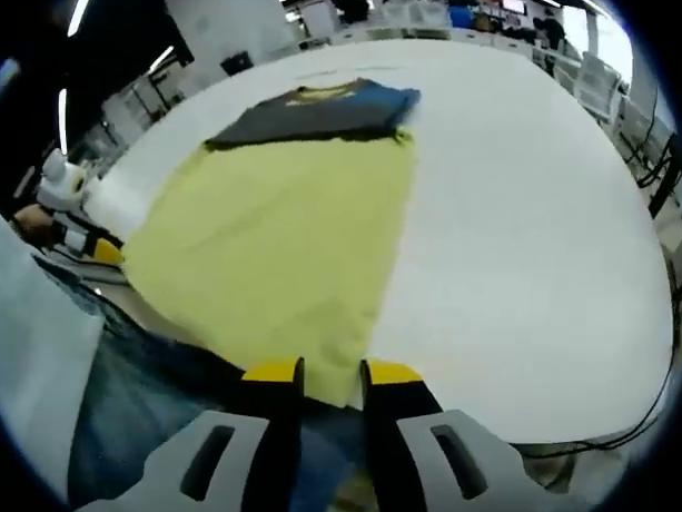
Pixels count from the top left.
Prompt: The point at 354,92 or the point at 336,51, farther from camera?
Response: point at 336,51

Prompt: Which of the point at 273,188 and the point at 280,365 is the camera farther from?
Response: point at 273,188

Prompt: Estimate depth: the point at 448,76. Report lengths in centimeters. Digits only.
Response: 32.1

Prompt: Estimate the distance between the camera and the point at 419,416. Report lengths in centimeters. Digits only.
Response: 6.2

